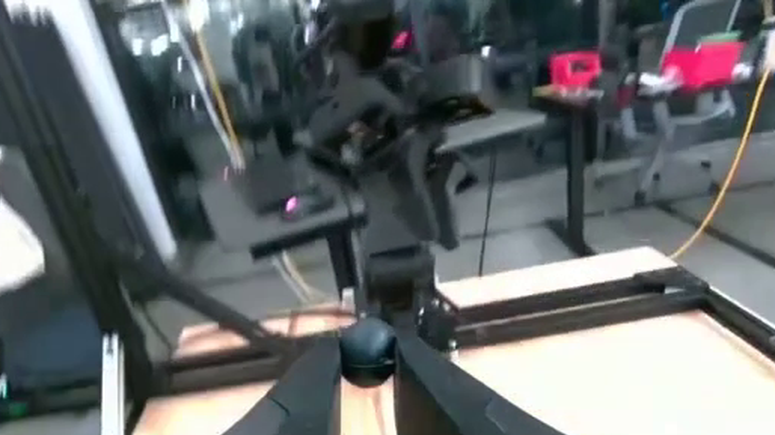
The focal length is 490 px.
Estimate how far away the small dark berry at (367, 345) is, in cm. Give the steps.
True span: about 1.5 cm
Edge pixels: (367, 318), (367, 386)
Span in the image = 386 - 318 = 68 px
Depth = focal length * true span / span in the image = 490 * 1.5 / 68 = 10.8 cm
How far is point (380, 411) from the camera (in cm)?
56.3
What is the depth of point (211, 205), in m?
1.309
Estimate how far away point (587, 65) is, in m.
2.469
